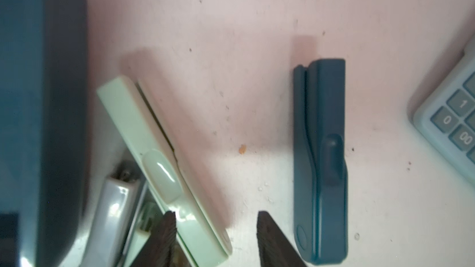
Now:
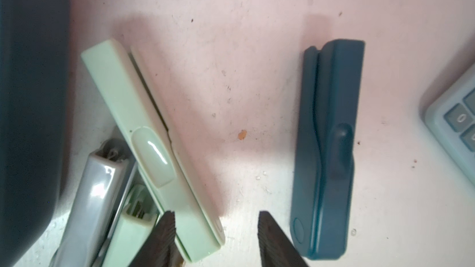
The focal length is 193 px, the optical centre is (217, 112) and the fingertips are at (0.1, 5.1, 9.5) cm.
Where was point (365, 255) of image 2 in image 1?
[370, 258]
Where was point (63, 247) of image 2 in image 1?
[84, 264]
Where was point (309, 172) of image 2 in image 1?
[306, 180]
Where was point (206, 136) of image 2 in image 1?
[209, 153]
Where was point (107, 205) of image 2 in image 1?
[122, 223]
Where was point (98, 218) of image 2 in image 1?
[114, 236]
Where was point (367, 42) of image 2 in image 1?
[346, 59]
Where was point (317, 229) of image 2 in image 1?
[318, 235]
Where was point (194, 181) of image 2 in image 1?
[199, 196]
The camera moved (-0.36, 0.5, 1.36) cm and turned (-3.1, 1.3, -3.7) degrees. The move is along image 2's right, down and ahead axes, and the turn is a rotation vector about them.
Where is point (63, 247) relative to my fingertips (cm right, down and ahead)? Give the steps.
Same point in image 1: (84, 264)
Lens distortion: small
Without the rotation = (84, 264) rotated by (3.1, -1.3, 3.7) degrees = (74, 241)
Shift in x = 74 - 63 = 11 px
Pixels from centre = 74 - 217 = -143 px
Depth = (focal length × move right - pixels from centre × move ahead) / shift = (193 × (-0.36) - (-143) × 1.36) / 11 = (-69.48 - (-194.48)) / 11 = 125 / 11 = 11.4 cm
Right of the camera ≈ -9.1 cm
Down from the camera ≈ 7.5 cm
Offset = (right, down, depth) - fingertips = (-9.1, 7.5, 11.4) - (0.1, 5.1, 9.5) = (-9.2, 2.4, 1.9) cm
Between the fingers? no
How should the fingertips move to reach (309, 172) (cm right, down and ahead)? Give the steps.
Same point in image 1: (306, 180)
Lens distortion: small
Without the rotation = (306, 180) rotated by (3.1, -1.3, 3.7) degrees = (295, 173)
Shift in x = 295 - 309 = -14 px
Pixels from centre = 295 - 217 = 78 px
Depth = (focal length × move right - pixels from centre × move ahead) / shift = (193 × (-0.36) - 78 × 1.36) / (-14) = (-69.48 - 106.08) / (-14) = -175.56 / (-14) = 12.5 cm
Right of the camera ≈ 6.1 cm
Down from the camera ≈ 3.6 cm
Offset = (right, down, depth) - fingertips = (6.1, 3.6, 12.5) - (0.1, 5.1, 9.5) = (6.0, -1.5, 3.0) cm
Between the fingers? no
